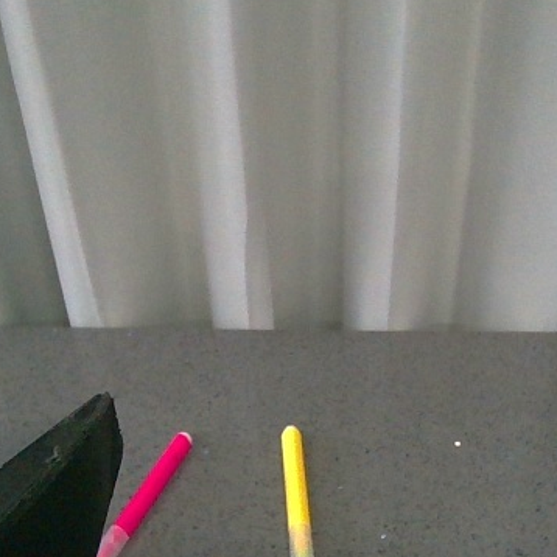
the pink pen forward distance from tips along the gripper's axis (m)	0.22
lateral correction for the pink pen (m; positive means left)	0.13
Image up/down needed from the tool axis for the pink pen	down
